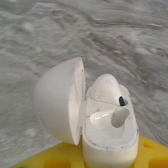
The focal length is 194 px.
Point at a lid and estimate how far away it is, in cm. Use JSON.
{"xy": [57, 100], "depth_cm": 6.3}
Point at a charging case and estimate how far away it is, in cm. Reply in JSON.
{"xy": [109, 137], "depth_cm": 6.5}
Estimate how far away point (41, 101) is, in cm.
6.5
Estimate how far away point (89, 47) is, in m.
0.338
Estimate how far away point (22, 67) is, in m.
0.265
